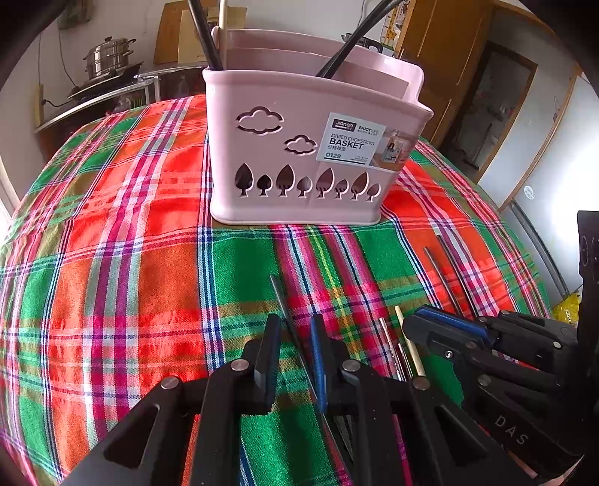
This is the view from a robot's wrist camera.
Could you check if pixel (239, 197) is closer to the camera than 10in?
Yes

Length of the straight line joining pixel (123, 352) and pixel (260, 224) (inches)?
5.1in

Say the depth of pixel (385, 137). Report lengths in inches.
4.9in

